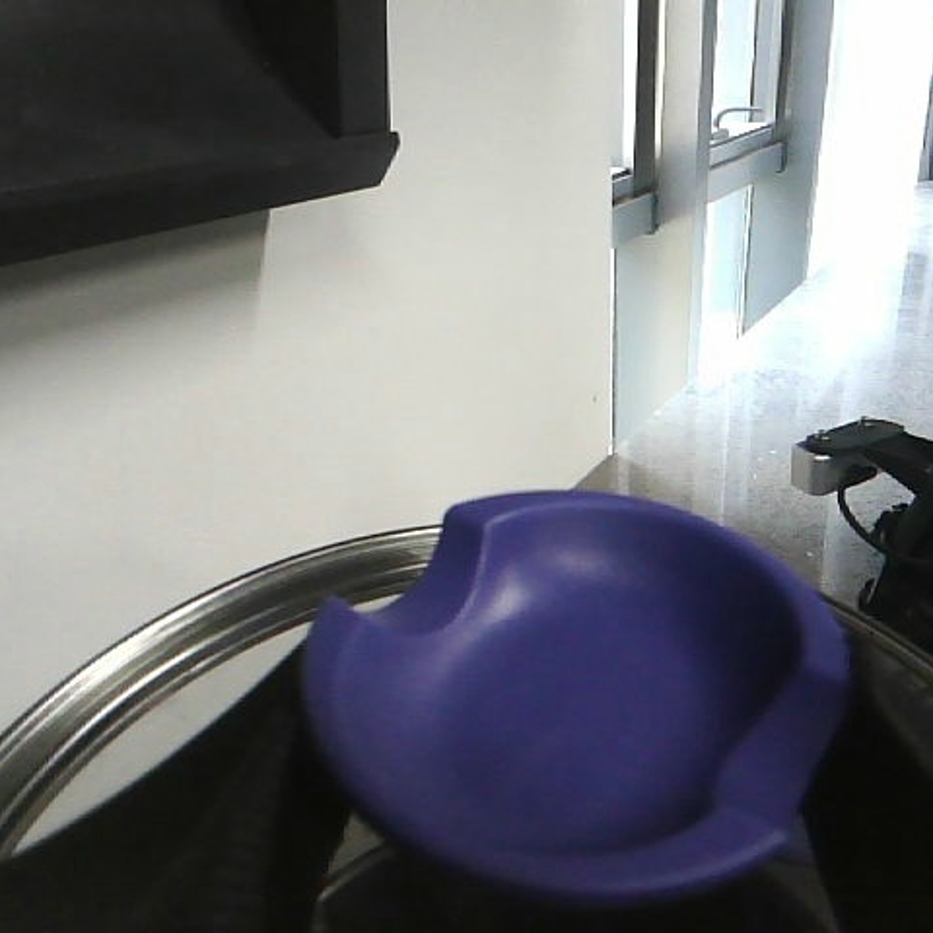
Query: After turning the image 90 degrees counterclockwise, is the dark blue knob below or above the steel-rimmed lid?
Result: Above
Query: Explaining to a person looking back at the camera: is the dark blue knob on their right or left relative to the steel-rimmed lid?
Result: Left
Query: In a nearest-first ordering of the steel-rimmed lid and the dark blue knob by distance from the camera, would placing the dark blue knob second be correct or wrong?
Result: Wrong
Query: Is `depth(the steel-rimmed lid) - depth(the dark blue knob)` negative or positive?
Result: Positive
